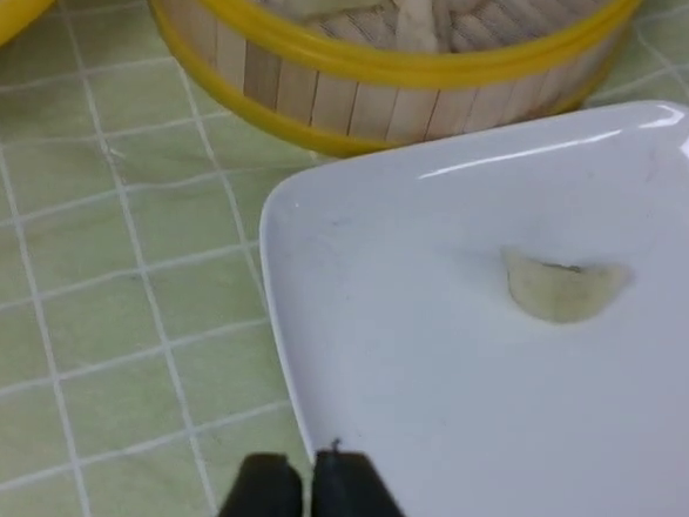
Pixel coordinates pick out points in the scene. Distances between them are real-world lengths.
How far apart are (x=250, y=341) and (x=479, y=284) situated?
10.7 centimetres

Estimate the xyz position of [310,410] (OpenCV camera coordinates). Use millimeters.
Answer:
(-14, 62, 428)

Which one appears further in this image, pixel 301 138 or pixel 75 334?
pixel 301 138

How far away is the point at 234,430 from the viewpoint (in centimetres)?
43.1

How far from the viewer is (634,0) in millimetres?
502

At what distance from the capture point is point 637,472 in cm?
44.6

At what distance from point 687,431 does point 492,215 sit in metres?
0.127

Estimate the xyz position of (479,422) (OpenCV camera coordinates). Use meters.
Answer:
(0.056, 0.069, 0.446)

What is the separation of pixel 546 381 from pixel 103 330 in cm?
19.1

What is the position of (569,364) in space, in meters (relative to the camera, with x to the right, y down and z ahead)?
(0.098, 0.046, 0.467)

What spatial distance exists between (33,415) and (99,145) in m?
0.139

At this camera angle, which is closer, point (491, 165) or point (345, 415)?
point (345, 415)

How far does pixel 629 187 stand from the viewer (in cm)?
51.7

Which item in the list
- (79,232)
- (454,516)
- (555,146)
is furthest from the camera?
(555,146)

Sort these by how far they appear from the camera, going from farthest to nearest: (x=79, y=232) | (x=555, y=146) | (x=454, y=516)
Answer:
(x=555, y=146) > (x=79, y=232) > (x=454, y=516)

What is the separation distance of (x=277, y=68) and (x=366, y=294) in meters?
0.109

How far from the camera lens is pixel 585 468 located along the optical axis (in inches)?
17.46

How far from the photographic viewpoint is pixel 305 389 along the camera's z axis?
433 millimetres

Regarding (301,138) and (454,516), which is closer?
(454,516)

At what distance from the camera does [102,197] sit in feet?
1.567

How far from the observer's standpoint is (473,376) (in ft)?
1.497

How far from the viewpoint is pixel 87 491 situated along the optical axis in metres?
0.412

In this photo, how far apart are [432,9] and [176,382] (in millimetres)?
210
